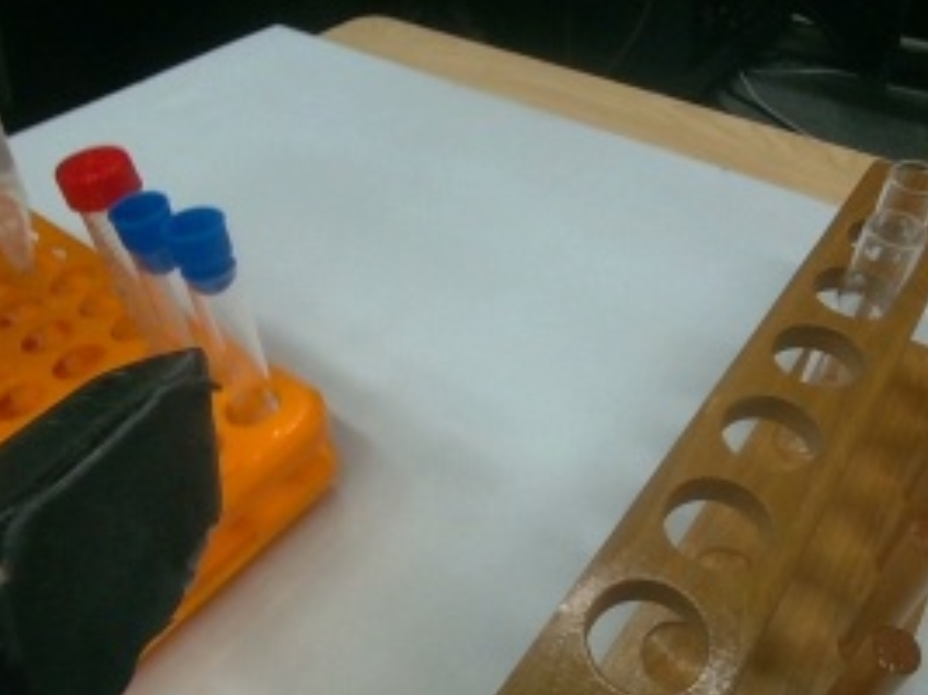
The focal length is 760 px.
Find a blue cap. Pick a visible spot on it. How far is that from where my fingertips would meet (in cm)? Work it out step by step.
Where the fingertips would meet: pixel (565, 394), depth ≈ 11.2 cm
Blue cap: pixel (196, 241), depth ≈ 19.1 cm
Forward = object depth - fingertip depth = 19.1 - 11.2 = 7.9 cm
Right of the fingertips ≈ -8.7 cm
Down from the fingertips ≈ -3.3 cm
Distance = sqrt(forward^2 + right^2 + down^2) = sqrt(7.9^2 + (-8.7)^2 + (-3.3)^2) = 12.2 cm
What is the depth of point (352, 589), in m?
0.244
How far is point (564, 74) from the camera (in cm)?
56.2
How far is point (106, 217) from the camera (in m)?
0.212
